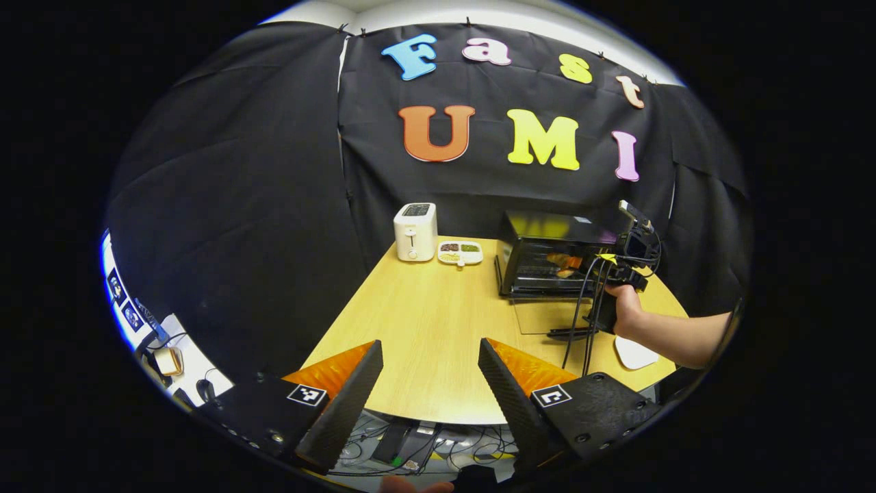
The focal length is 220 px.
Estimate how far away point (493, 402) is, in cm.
27.4
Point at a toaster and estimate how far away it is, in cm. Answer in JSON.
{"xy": [415, 231], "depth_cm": 61.9}
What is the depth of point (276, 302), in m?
0.595
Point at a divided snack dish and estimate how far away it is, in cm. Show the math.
Location: (460, 252)
Endpoints: (437, 254), (482, 254)
Size in the image = 482 - 437 = 45 px
Physical size ~ 15.1 cm
Distance = focal length * physical size / size in the image = 220 * 15.1 / 45 = 73.8 cm
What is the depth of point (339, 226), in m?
0.826
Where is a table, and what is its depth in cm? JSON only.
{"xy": [423, 342], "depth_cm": 40.4}
